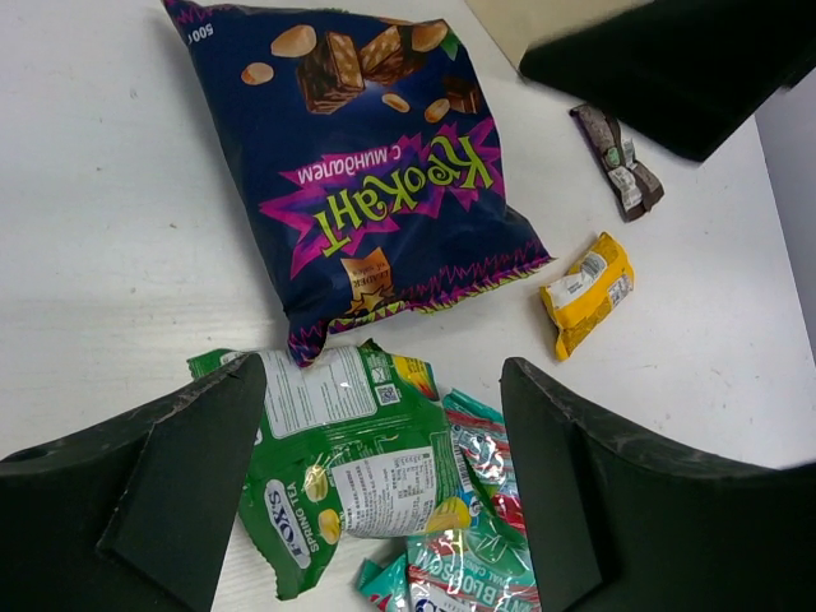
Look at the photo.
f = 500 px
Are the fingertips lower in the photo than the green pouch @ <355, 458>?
no
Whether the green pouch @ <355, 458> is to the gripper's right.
no
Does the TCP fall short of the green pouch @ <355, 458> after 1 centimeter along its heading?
yes
